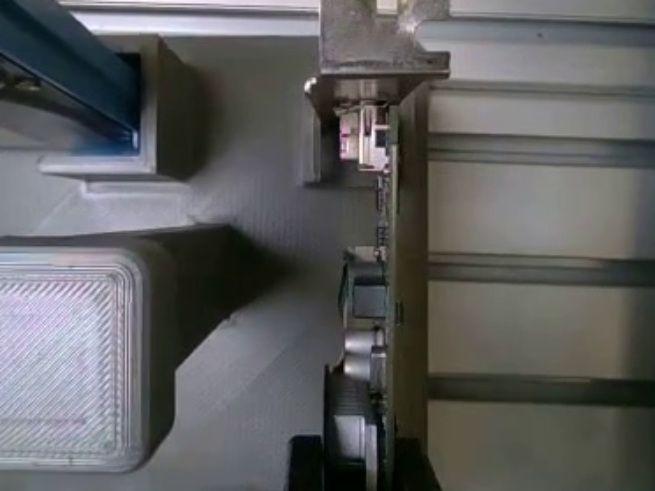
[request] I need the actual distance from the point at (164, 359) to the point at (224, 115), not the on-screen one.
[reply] Looks like 14.2 cm.
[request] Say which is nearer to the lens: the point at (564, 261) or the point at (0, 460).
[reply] the point at (0, 460)
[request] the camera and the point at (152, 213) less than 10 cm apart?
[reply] No
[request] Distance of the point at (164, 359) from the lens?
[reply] It's roughly 8.6 cm from the lens.
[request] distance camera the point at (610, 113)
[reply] 22.1 cm.
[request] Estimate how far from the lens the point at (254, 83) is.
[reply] Maybe 21.6 cm.
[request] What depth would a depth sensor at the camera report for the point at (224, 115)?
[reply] Close to 21.6 cm.
